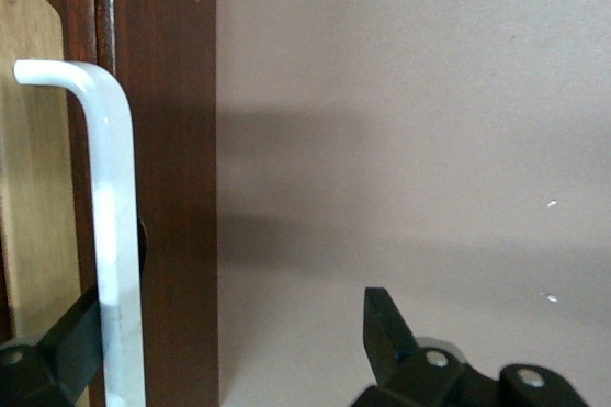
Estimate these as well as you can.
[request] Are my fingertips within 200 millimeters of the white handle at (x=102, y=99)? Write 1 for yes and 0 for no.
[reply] 1
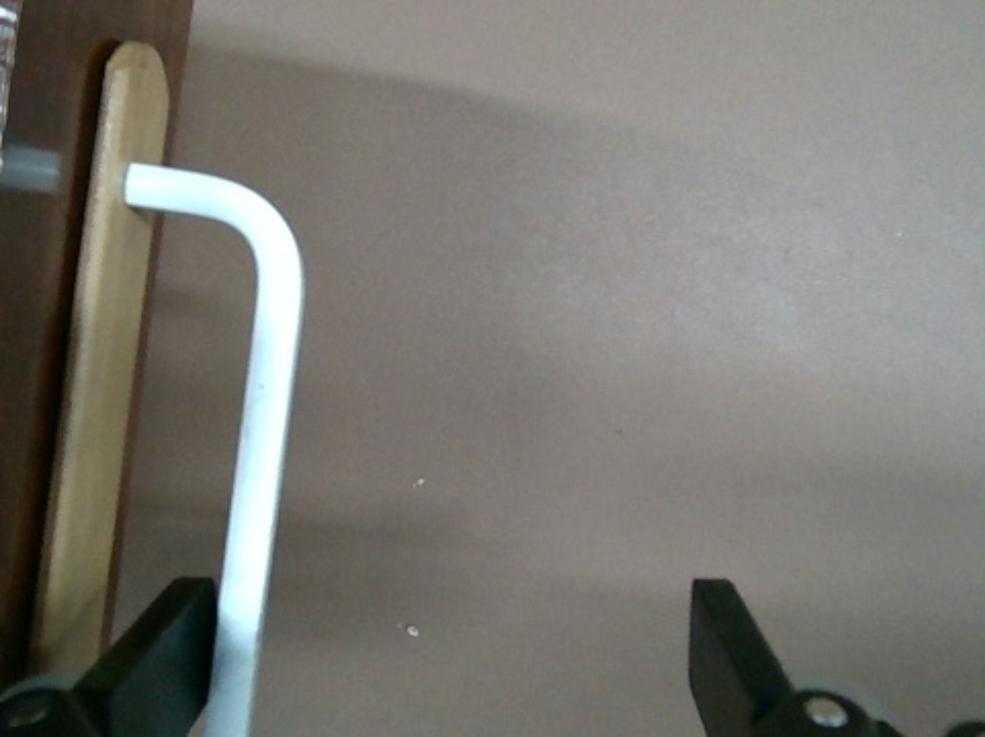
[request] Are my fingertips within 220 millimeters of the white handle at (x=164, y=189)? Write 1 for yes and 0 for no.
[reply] 1
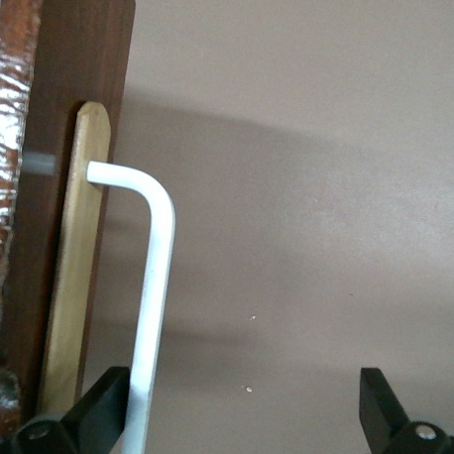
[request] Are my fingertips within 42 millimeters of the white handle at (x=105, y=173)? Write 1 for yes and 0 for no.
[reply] 0
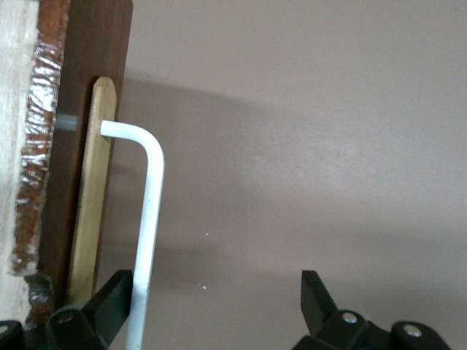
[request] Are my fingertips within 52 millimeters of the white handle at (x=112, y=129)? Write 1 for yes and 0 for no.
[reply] 0
